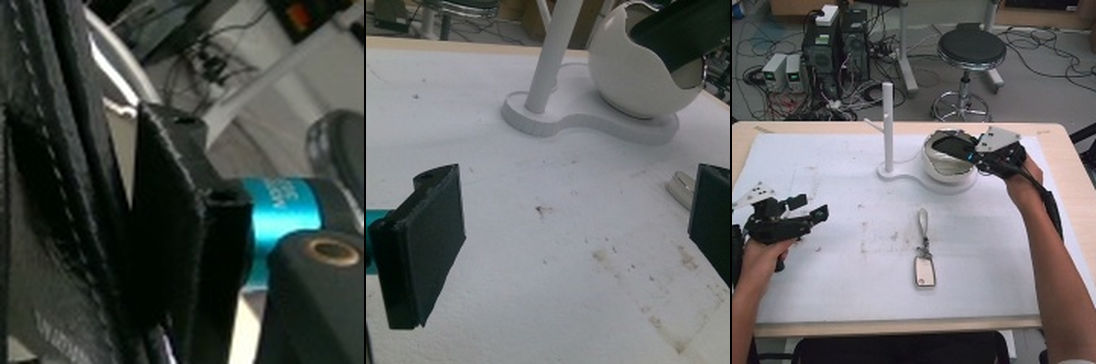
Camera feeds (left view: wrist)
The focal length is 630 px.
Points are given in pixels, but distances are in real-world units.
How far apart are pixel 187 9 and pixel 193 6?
0.049 feet

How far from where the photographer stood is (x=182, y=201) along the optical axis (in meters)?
0.087

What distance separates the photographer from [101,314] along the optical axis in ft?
0.321

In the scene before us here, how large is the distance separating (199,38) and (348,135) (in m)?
0.969

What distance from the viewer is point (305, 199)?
93mm

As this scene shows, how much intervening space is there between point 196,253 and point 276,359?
0.052ft

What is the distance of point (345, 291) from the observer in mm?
71

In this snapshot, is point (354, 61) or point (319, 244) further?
point (354, 61)

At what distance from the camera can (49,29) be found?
9.5cm

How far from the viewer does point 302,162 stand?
2190 mm

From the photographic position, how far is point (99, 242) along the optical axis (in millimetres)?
95

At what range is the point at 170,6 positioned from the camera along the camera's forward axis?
1.616 meters

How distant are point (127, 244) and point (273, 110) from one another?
218.6 centimetres

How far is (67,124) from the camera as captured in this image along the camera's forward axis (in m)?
0.094

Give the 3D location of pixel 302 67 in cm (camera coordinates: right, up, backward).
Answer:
(30.6, 30.7, -181.3)

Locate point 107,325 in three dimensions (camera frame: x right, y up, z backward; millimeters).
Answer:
(-12, -23, -98)

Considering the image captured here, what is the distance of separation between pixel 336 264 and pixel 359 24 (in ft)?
5.998

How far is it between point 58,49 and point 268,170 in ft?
6.299

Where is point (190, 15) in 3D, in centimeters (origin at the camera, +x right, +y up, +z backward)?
(1.3, 41.9, -163.6)
